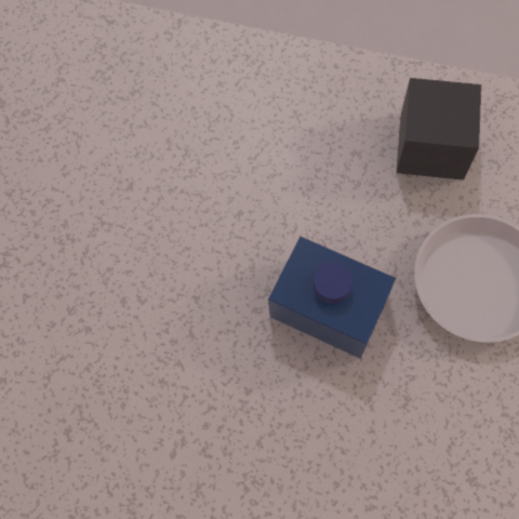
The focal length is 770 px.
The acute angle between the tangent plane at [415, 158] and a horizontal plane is 90 deg.
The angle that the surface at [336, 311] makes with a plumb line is 90 deg.
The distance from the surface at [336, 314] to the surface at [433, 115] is 13.8 centimeters.
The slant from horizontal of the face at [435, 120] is 0 deg.
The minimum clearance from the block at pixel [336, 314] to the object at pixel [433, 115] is 8.0 centimeters.
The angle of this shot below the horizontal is 70 deg.
